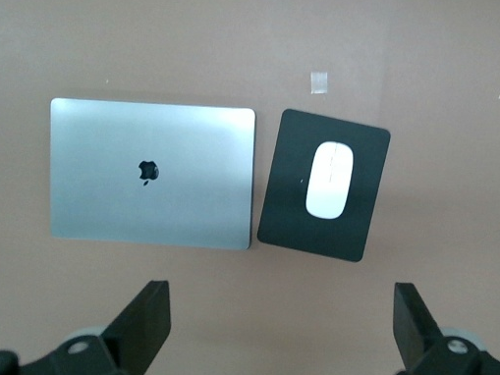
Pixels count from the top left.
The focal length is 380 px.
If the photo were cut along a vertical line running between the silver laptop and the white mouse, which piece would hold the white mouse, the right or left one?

Right

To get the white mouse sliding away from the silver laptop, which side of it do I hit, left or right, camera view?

Left

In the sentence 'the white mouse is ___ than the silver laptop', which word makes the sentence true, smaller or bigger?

Smaller

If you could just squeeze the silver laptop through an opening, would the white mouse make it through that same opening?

Yes

